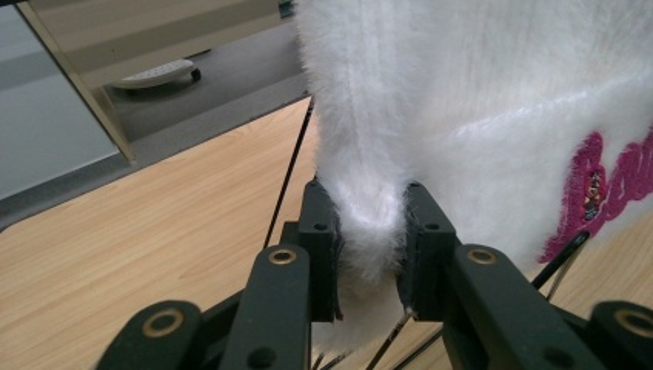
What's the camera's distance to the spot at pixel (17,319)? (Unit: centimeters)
About 29.7cm.
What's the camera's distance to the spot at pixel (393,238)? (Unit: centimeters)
About 8.8cm.
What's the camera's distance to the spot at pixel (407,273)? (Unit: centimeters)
About 8.5cm.
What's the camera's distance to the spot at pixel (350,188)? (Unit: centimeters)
About 9.2cm.
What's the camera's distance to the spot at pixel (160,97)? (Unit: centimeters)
About 168.0cm.
